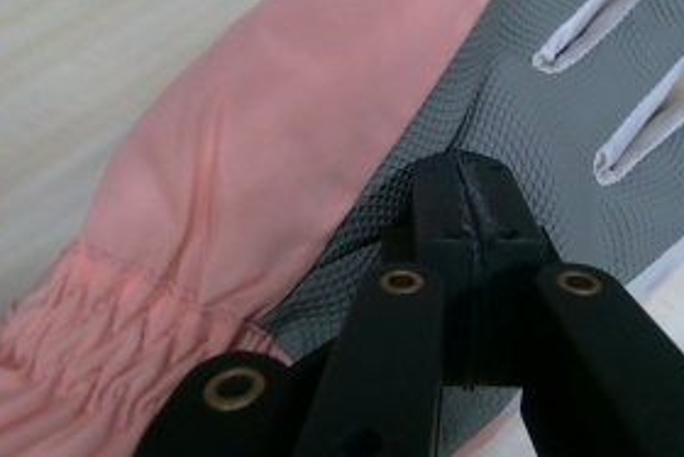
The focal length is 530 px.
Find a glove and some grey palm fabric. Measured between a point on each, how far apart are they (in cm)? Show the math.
Glove: pixel (250, 157), depth ≈ 11.3 cm
Grey palm fabric: pixel (629, 167), depth ≈ 13.0 cm
Gap in the image plane ≈ 8.8 cm
Depth gap = 13.0 − 11.3 = 1.7 cm
Straight-line distance = √(gap in the image plane² + depth gap²) = √(8.8² + 1.7²) = 9.0 cm
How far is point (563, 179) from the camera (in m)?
0.121
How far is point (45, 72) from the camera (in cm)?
13.7
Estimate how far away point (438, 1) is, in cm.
13.8
